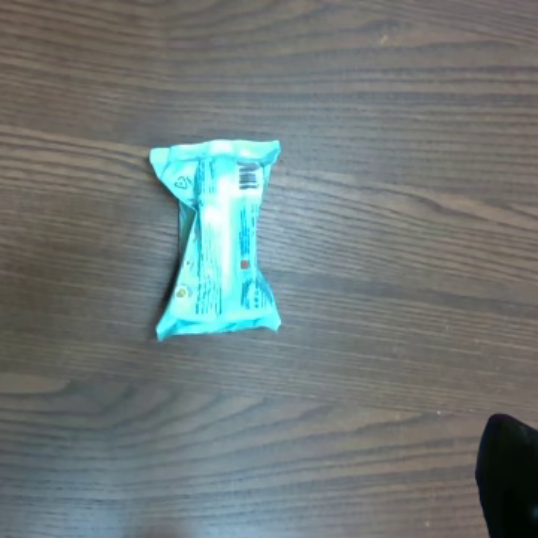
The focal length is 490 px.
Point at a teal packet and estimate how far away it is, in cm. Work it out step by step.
Pixel: (215, 172)
Edge pixels: (214, 141), (222, 332)
Span in pixels = √((222 - 214)² + (332 - 141)²) = 191 px
True span ≈ 12.4 cm
Distance from the camera = focal length × true span / span in pixels = 490 × 12.4 / 191 = 31.8 cm
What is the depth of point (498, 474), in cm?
8.5
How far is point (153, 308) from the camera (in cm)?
33.2
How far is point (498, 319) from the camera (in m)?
0.363
